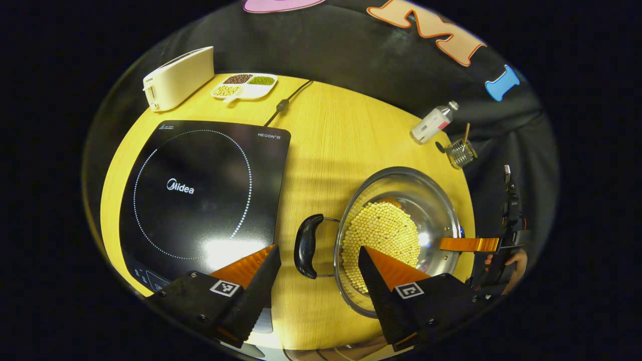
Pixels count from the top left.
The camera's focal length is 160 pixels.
**Question:** Which of these two is further from the camera: the tabletop seen at x=326, y=140, the handle seen at x=307, y=245?
**Answer:** The tabletop.

**Question:** Can you tell how far the surface at x=387, y=199 is from the camera? [inches] No need to be exact.
**Answer:** About 10in.

**Question:** Ranking the surface at x=258, y=81 and the surface at x=450, y=119 by distance from the camera, which comes out farther?
**Answer:** The surface at x=258, y=81.

**Question:** How far from the camera would you say the surface at x=457, y=172 is? [inches] No need to be exact.
**Answer:** About 15in.

**Question:** Any idea how far the surface at x=450, y=119 is from the handle seen at x=307, y=245? [inches] No need to be exact.
**Answer:** About 18in.

